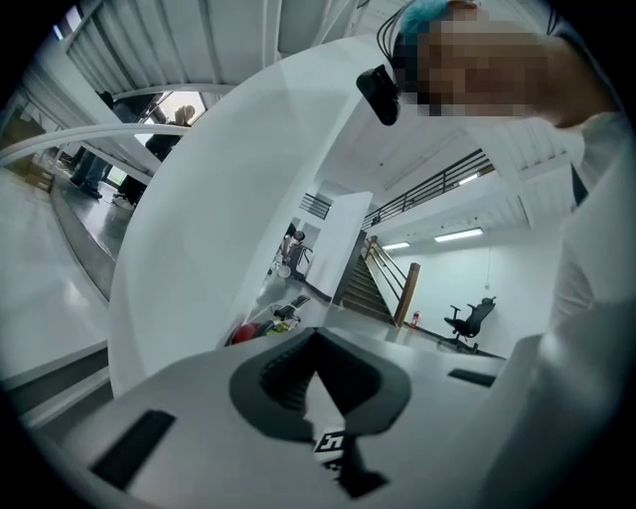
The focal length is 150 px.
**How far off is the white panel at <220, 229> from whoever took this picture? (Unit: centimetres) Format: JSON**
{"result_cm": 16.0}

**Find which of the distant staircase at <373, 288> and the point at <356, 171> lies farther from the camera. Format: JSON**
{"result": "point at <356, 171>"}

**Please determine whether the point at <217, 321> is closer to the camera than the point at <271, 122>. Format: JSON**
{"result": true}

